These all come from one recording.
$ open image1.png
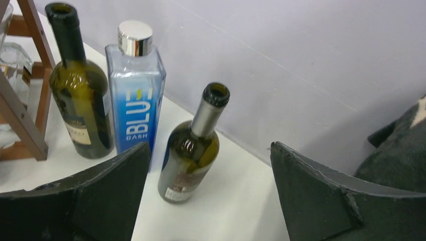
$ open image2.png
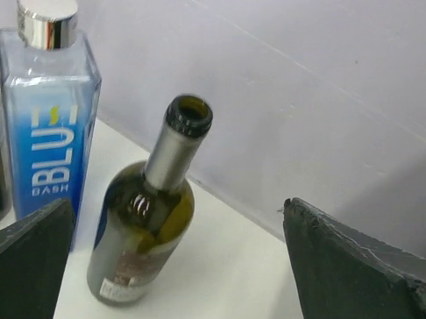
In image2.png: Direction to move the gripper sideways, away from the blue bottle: right.
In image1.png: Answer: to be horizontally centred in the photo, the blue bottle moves right.
